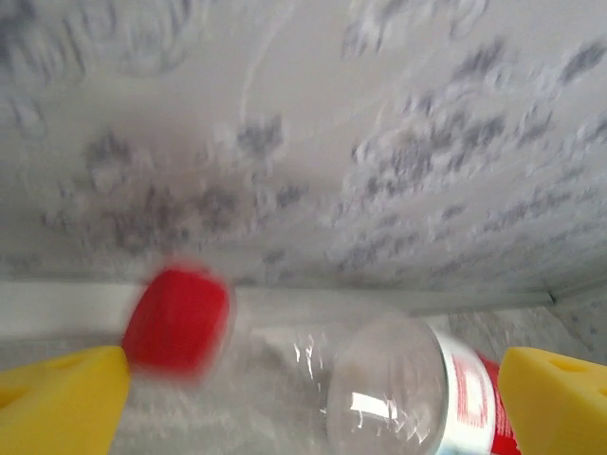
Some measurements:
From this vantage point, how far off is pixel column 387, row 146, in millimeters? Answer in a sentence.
The camera sees pixel column 387, row 146 at a depth of 108 mm.
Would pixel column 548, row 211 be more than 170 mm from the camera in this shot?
Yes.
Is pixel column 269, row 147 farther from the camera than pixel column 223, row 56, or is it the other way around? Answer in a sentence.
Between pixel column 223, row 56 and pixel column 269, row 147, the one that lies farther from the camera is pixel column 269, row 147.
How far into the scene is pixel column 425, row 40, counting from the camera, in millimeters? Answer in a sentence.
The camera is separated from pixel column 425, row 40 by 75 mm.
